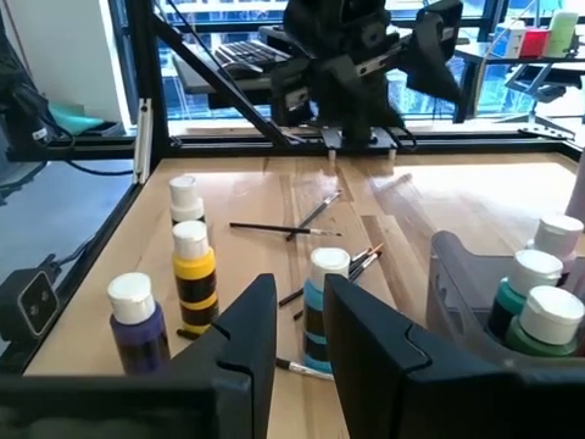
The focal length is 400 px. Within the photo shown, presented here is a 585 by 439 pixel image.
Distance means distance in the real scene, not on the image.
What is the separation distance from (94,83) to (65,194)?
1.407 meters

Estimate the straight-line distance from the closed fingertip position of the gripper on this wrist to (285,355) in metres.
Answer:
0.235

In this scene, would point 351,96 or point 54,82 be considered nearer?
point 351,96

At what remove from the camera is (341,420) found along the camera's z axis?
0.903 feet

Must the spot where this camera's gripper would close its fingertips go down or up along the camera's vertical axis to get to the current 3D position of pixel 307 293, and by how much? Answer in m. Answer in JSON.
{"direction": "down", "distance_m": 0.034}

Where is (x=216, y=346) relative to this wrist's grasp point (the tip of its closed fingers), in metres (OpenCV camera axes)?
(-0.016, 0.002, -0.046)

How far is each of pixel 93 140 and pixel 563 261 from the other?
735 millimetres

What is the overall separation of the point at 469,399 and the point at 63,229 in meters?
2.397

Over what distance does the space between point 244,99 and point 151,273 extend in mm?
387

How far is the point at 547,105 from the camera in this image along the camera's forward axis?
3.410 m

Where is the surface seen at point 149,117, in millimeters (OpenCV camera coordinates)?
(-241, -171, 645)

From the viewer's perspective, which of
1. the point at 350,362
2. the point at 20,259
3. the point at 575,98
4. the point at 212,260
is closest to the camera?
the point at 350,362

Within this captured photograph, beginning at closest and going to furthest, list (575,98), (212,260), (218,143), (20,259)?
(212,260)
(218,143)
(20,259)
(575,98)

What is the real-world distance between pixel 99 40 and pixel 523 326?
12.572 ft

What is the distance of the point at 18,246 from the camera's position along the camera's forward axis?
1.918 metres

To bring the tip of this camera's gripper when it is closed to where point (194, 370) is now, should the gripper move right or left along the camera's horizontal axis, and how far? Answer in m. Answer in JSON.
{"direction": "left", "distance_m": 0.018}

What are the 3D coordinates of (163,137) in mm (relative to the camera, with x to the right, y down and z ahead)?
(-229, -146, 685)

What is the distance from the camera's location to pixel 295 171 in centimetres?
65.8

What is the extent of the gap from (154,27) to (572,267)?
620 millimetres

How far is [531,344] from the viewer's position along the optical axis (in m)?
0.243

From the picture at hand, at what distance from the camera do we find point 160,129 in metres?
0.676

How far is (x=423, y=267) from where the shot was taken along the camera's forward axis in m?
0.434

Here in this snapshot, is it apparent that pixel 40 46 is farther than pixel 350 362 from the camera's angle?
Yes

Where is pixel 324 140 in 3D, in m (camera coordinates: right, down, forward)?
(0.057, -0.143, 0.721)

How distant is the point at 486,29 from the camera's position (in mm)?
3465

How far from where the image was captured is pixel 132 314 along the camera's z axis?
237mm

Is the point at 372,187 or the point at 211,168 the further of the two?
the point at 211,168
